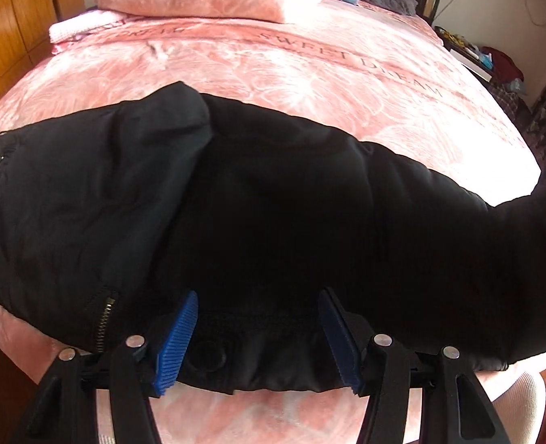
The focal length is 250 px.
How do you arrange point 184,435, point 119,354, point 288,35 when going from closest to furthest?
point 119,354
point 184,435
point 288,35

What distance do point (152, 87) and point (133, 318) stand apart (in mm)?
304

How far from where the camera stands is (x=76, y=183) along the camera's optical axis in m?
0.16

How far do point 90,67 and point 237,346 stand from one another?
1.776 feet

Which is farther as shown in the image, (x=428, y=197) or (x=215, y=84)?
(x=215, y=84)

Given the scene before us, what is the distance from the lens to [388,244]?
0.16m

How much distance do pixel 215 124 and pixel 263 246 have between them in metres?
0.13

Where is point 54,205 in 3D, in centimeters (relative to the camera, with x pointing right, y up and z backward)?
(-17.8, 1.5, -14.5)

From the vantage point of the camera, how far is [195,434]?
0.339ft

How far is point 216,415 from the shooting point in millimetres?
113

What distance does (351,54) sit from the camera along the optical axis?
0.42 m

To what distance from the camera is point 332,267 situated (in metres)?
0.15

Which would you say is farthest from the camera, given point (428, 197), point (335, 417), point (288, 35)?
point (288, 35)

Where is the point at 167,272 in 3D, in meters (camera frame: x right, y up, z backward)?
(-0.063, -0.030, -0.137)

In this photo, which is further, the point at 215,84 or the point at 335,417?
the point at 215,84

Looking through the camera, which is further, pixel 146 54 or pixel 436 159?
pixel 146 54

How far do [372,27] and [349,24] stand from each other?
12.5cm

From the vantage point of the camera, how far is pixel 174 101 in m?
0.20

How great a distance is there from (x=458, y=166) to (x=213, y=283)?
35.6 centimetres

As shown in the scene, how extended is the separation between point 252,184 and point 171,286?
3.38 inches

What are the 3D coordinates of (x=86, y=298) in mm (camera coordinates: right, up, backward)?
(-117, -48, -119)

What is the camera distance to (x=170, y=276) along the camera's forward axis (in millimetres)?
136

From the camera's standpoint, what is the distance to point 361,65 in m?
0.39
